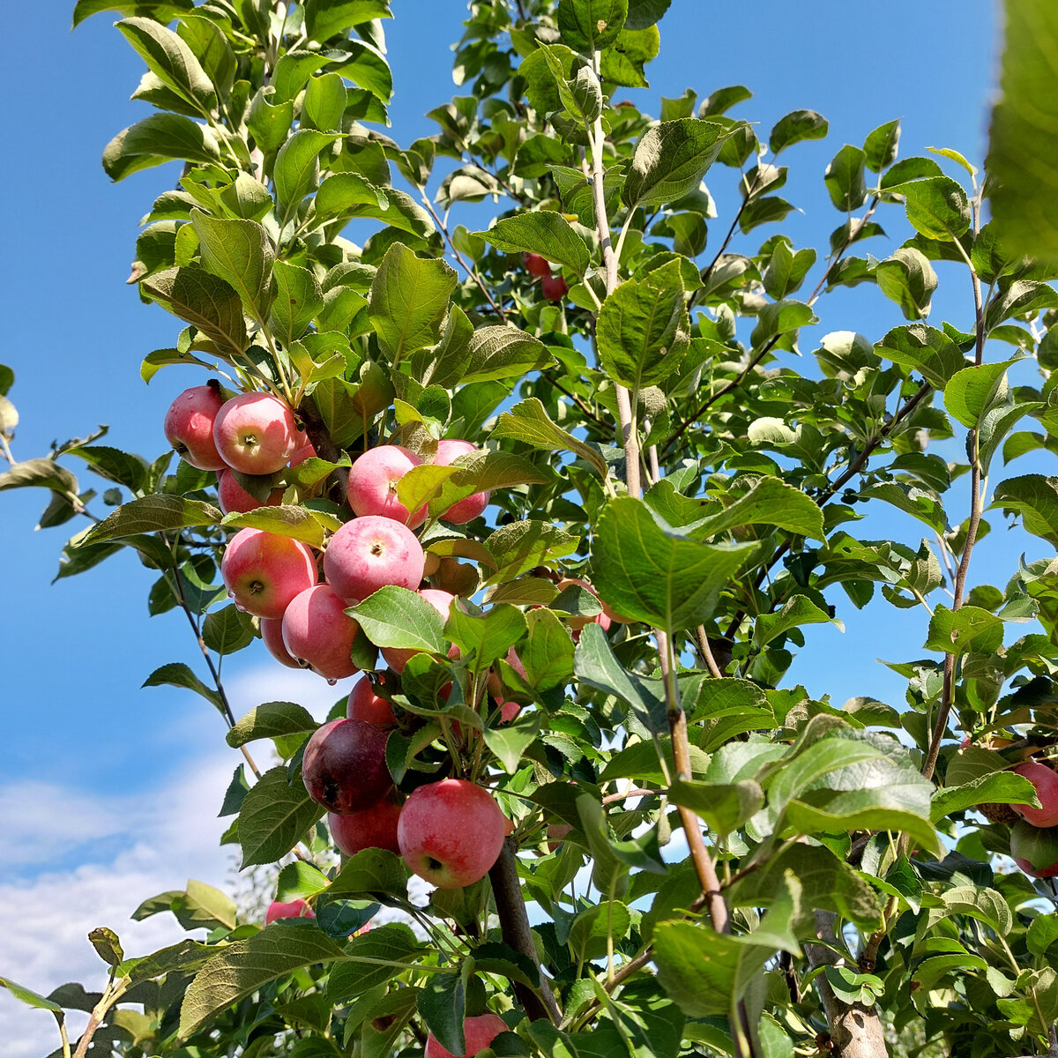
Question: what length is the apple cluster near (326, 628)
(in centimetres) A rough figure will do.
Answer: 31 centimetres, roughly.

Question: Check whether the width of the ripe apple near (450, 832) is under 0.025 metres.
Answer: No.

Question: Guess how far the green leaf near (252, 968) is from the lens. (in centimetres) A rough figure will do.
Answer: 70 centimetres or so.

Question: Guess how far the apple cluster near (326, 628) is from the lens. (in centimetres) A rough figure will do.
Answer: Maybe 70 centimetres.

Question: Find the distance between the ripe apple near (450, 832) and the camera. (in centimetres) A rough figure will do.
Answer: The ripe apple near (450, 832) sits about 63 centimetres away.

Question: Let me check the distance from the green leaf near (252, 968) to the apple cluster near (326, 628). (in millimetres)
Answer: Approximately 197 millimetres.

